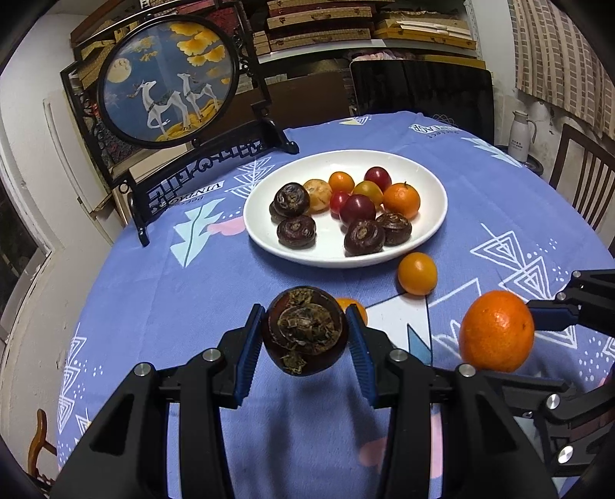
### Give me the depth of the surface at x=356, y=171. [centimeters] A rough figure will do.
36 centimeters

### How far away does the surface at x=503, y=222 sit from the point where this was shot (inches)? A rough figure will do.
9 inches

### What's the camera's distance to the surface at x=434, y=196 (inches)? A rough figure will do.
10 inches

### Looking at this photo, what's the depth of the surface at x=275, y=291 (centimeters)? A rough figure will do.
23 centimeters

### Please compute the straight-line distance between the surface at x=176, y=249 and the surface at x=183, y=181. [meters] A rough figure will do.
0.20 meters

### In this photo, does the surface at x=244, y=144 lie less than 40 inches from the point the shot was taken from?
yes

